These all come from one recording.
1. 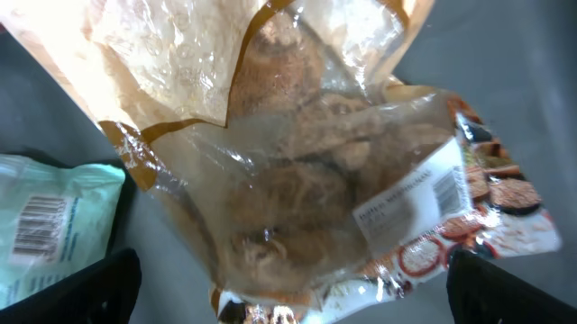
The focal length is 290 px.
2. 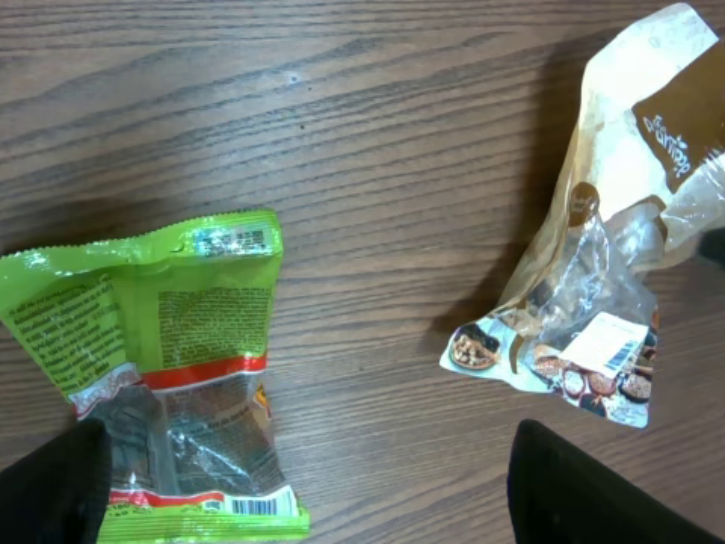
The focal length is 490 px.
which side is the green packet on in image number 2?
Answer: left
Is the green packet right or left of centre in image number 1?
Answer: left
